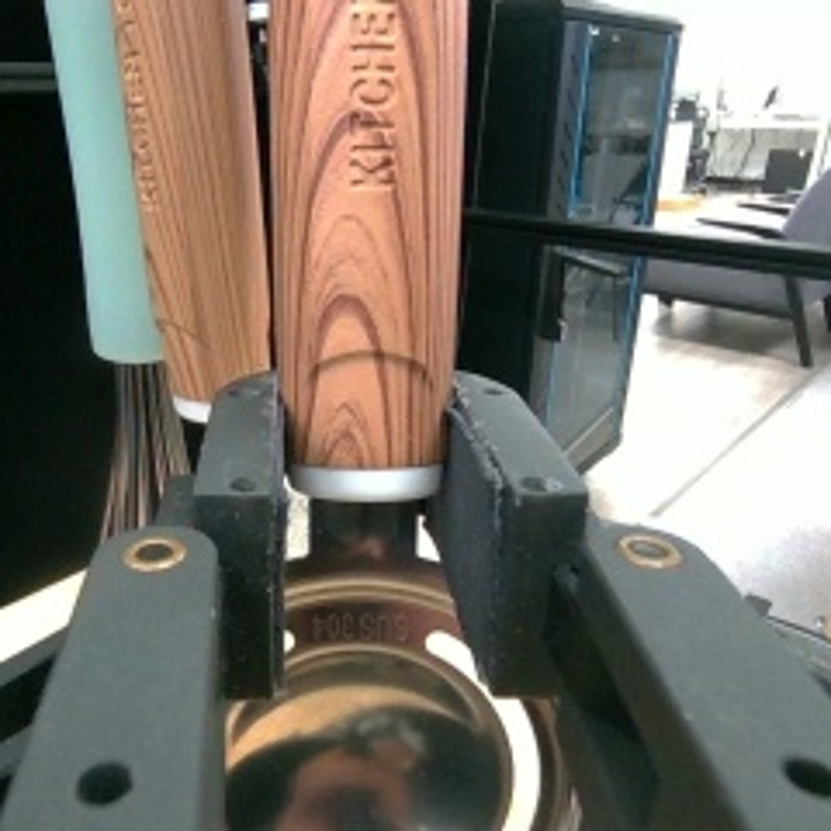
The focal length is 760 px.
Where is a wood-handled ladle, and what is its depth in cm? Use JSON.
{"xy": [368, 226], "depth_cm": 9.1}
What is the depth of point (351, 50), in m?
0.086
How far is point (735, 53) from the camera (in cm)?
450.7
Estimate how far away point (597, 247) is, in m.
1.146
